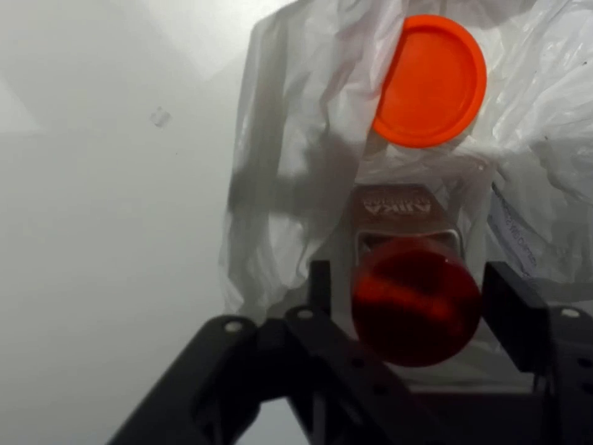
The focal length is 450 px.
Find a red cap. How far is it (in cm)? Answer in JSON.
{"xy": [416, 294], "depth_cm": 14.8}
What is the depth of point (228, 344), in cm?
10.8
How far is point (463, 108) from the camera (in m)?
0.182
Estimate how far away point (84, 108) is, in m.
0.245
